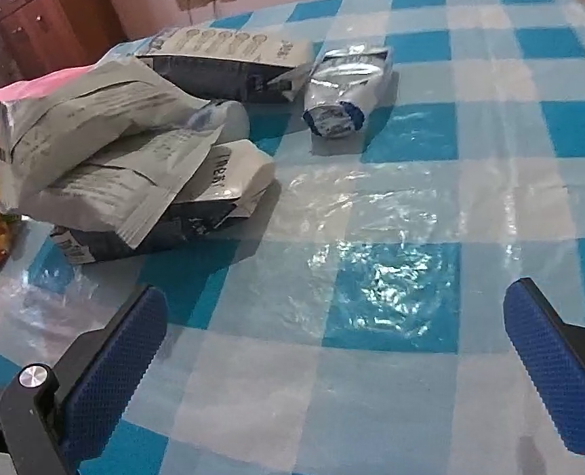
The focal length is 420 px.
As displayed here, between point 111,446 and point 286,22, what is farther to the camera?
point 286,22

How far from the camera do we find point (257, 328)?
189mm

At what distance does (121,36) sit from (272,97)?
84.50 inches

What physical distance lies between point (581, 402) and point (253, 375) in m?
0.14

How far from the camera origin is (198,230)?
0.22 meters

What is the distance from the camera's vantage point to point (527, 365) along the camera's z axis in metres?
0.09

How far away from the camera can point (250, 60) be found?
268 mm

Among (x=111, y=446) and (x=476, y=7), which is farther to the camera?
(x=476, y=7)

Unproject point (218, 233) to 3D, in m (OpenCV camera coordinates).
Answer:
(-0.042, -0.002, 0.235)

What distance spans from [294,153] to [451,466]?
19.8 centimetres

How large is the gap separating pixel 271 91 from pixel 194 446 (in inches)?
8.93

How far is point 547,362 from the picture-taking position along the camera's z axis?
8.0 centimetres

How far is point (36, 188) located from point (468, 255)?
21.9cm

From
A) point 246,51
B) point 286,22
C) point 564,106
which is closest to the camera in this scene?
point 564,106

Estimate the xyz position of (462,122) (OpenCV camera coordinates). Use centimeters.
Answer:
(10.3, -6.8, 23.3)

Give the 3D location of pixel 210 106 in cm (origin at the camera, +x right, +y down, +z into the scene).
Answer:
(-5.4, -8.3, 25.7)

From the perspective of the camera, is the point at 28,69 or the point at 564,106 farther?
the point at 28,69

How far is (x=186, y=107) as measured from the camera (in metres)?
0.24

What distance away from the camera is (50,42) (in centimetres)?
183.2

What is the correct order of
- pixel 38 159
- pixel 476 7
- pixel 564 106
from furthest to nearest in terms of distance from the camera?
pixel 476 7 > pixel 564 106 > pixel 38 159

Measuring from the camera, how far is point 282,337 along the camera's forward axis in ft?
0.60

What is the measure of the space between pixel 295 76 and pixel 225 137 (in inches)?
2.67

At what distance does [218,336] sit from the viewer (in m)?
0.19
